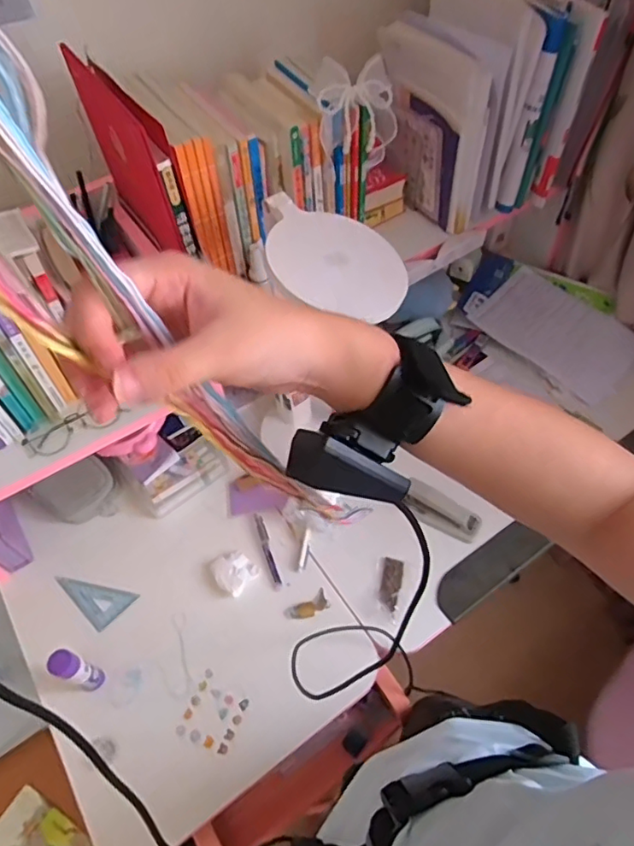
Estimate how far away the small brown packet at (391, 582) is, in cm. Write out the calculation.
Edge pixels: (396, 559), (390, 613)
Real size ≈ 8.3 cm
Size in the image = √((396 − 390)² + (613 − 559)²) = 54 px
Focal length ≈ 550 px
Distance = focal length × real size ÷ size in the image = 550 × 8.3 ÷ 54 = 84.5 cm
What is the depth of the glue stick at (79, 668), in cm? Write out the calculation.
Edge pixels: (48, 657), (103, 684)
Real size ≈ 7.8 cm
Size in the image = √((103 − 48)² + (684 − 657)²) = 61 px
Distance = focal length × real size ÷ size in the image = 550 × 7.8 ÷ 61 = 70.3 cm
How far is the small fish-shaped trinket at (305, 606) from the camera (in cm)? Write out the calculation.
Edge pixels: (285, 616), (324, 593)
Real size ≈ 6.7 cm
Size in the image = √((324 − 285)² + (616 − 593)²) = 45 px
Distance = focal length × real size ÷ size in the image = 550 × 6.7 ÷ 45 = 81.9 cm
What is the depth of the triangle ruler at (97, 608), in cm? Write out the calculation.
Edge pixels: (57, 577), (103, 630)
Real size ≈ 10.4 cm
Size in the image = √((103 − 57)² + (630 − 577)²) = 70 px
Distance = focal length × real size ÷ size in the image = 550 × 10.4 ÷ 70 = 81.7 cm
